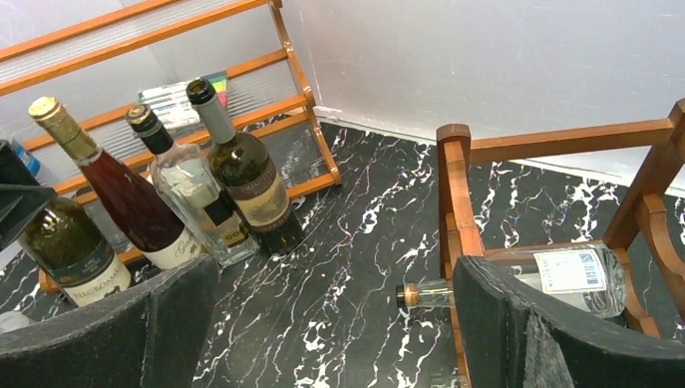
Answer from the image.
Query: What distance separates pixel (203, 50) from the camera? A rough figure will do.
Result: 87 cm.
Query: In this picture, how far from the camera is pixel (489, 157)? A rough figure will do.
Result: 40 cm.
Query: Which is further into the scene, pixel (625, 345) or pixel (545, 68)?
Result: Pixel (545, 68).
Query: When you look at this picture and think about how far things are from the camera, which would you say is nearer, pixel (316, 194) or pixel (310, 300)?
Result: Pixel (310, 300).
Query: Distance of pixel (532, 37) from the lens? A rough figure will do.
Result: 56 cm.
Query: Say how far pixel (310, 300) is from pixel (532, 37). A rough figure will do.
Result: 46 cm.
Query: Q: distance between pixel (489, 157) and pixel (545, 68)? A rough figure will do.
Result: 26 cm.
